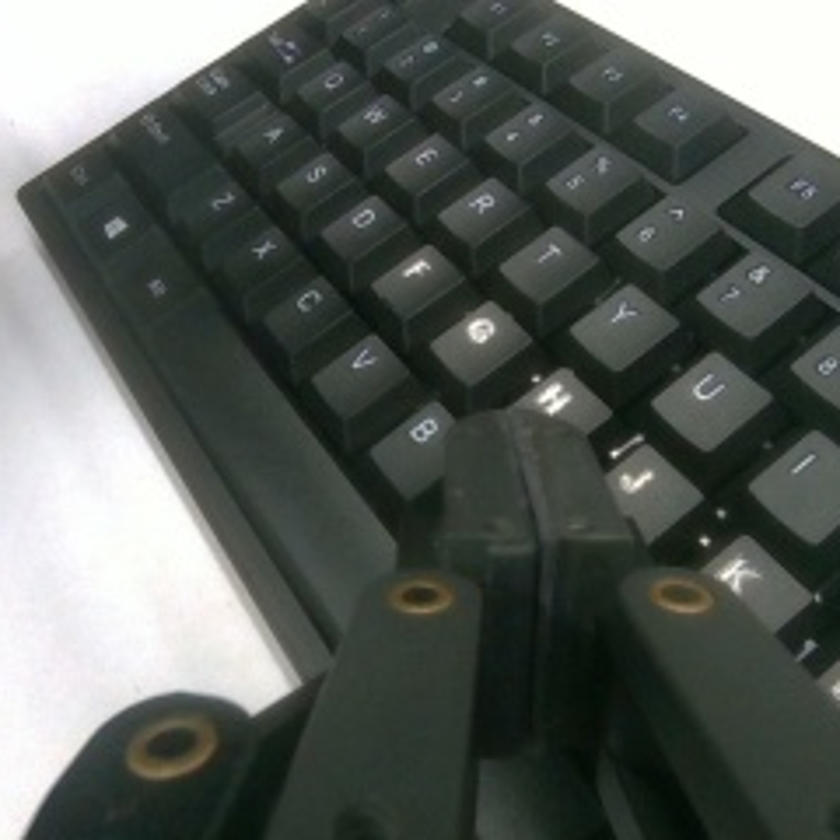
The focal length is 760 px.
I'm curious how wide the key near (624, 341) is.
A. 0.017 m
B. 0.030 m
A
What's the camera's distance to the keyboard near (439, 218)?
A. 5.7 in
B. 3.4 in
A
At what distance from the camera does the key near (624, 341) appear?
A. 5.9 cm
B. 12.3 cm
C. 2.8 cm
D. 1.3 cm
B
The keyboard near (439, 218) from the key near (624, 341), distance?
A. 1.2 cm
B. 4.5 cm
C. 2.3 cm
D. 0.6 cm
B
